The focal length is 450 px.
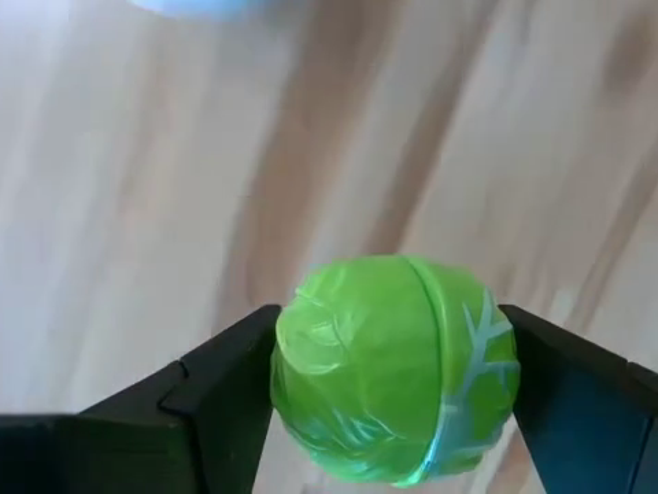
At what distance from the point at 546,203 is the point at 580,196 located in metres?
0.02

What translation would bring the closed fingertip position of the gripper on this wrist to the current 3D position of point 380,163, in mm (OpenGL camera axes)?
(9, 61, -111)

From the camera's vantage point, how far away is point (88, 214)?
0.26 m

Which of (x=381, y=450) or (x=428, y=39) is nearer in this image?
(x=381, y=450)

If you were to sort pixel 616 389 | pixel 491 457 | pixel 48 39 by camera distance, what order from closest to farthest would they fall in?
pixel 616 389
pixel 491 457
pixel 48 39

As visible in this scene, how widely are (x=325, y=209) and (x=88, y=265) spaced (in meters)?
0.14

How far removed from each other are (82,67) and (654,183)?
0.30 m

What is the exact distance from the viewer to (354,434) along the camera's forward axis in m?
0.07

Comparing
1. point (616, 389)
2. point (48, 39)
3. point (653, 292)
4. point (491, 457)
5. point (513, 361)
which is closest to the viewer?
point (616, 389)

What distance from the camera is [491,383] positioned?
0.08 metres

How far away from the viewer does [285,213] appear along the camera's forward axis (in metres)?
0.23

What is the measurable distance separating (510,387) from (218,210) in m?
0.19

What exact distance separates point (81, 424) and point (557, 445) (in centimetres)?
7.7

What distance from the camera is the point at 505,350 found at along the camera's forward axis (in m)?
0.08

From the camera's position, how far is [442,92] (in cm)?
21.0

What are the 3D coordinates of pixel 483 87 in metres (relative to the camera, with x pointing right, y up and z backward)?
(0.073, 0.076, -0.206)

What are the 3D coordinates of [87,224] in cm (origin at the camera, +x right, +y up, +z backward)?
(-13.7, 1.3, -25.9)

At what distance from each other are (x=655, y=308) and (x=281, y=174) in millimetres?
191

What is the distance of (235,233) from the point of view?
0.786 ft

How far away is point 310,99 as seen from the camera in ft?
0.74

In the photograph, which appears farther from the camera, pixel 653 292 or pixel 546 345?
pixel 653 292

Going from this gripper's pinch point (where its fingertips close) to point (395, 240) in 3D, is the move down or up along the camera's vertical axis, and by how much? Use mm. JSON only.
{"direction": "up", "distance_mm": 23}

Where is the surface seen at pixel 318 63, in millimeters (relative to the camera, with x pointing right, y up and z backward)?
(-5, 91, -222)

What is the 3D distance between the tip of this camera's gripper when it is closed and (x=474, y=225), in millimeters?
120

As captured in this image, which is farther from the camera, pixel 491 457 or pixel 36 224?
pixel 36 224

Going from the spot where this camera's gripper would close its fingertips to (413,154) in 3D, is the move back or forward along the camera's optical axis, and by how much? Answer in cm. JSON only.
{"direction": "forward", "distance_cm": 10.7}

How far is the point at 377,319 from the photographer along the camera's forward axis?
7.7 cm
